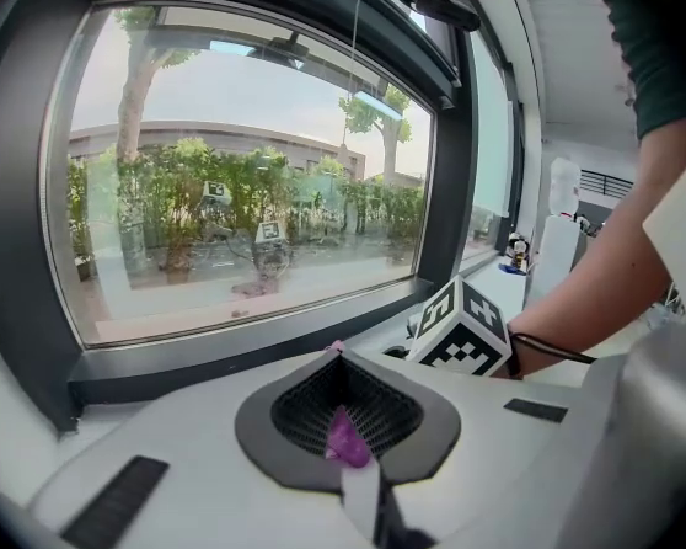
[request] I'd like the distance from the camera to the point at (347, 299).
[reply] approx. 17.3 inches
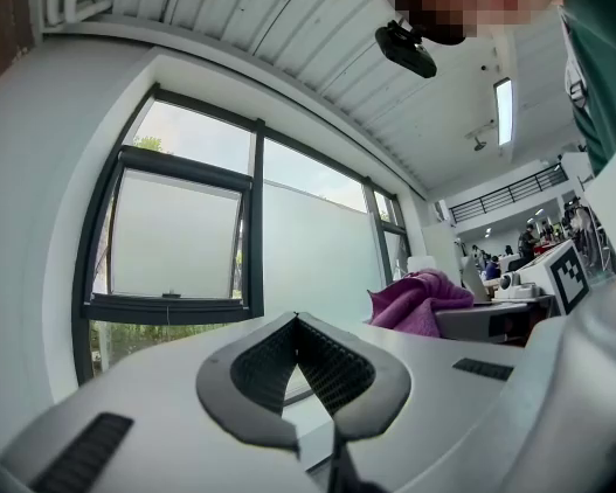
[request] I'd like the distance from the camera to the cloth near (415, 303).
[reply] approx. 7.2 inches
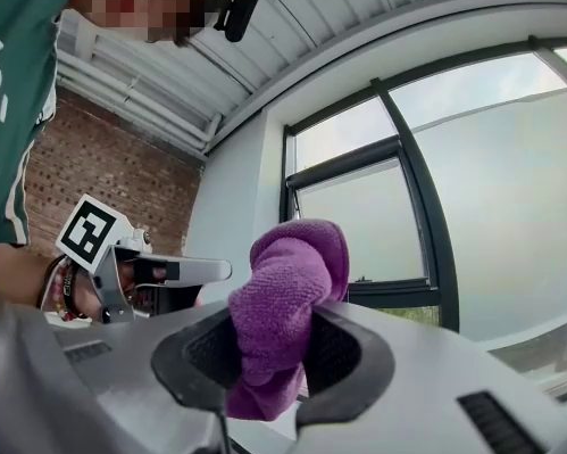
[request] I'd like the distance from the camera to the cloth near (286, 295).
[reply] approx. 3.1 inches
